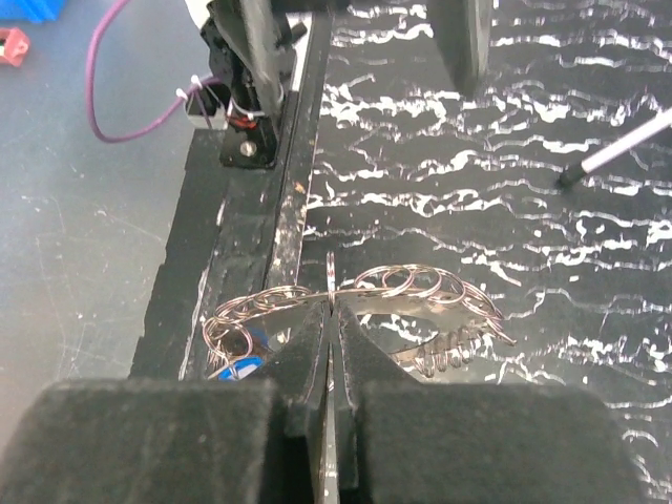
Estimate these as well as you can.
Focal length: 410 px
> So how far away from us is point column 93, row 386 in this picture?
about 33 millimeters
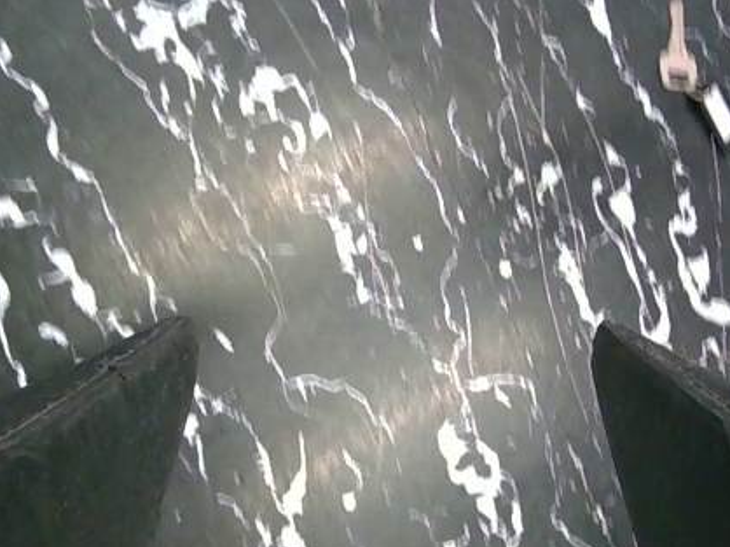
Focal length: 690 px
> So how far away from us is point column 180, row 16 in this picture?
about 309 millimeters
